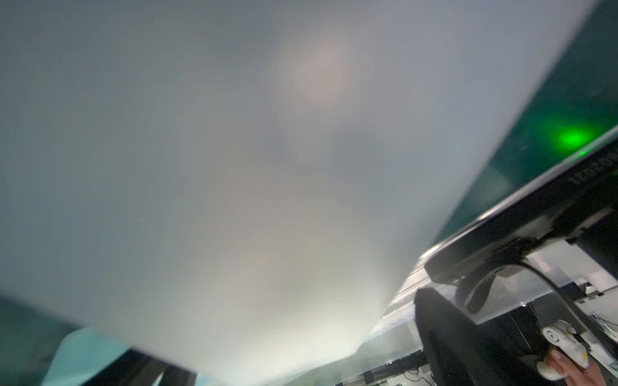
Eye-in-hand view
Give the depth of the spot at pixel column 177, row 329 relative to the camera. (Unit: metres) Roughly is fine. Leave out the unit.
0.07
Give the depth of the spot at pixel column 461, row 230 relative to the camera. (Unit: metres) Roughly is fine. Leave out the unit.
0.12
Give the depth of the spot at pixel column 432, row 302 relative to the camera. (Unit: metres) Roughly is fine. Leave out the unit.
0.09
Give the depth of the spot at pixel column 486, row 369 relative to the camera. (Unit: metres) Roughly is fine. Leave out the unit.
0.06
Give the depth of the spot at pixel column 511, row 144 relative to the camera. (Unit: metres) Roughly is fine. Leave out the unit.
0.09
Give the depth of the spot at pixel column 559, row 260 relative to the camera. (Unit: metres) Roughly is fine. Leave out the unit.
0.12
